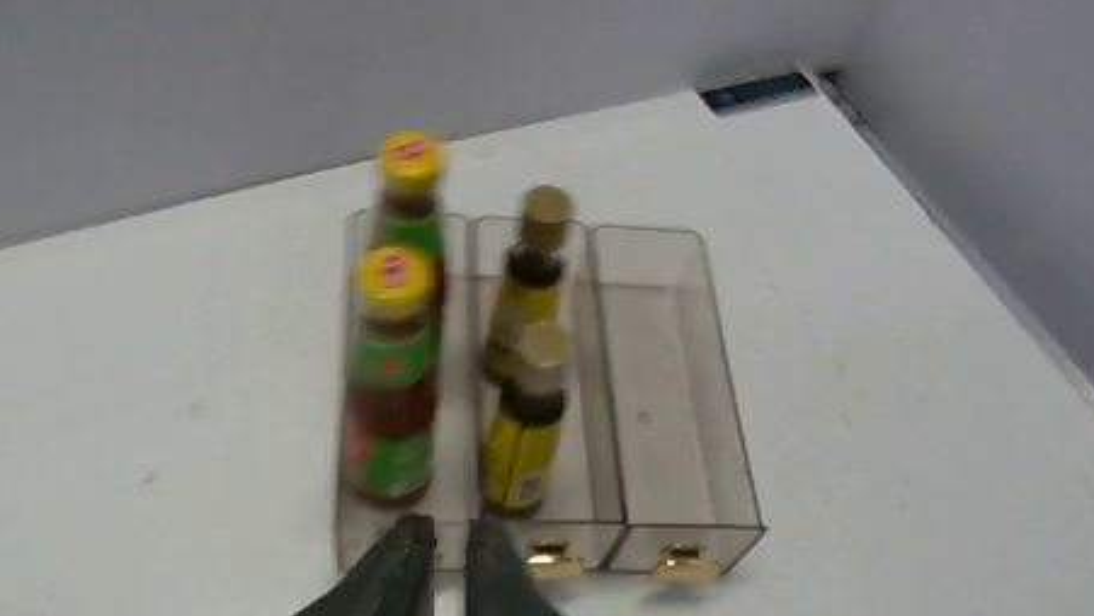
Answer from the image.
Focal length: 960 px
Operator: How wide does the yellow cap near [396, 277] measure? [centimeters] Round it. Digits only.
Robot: 3
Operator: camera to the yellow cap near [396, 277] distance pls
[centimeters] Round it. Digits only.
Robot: 43
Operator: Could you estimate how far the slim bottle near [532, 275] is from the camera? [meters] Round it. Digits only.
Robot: 0.54
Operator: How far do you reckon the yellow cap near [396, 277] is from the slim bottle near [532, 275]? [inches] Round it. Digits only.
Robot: 5
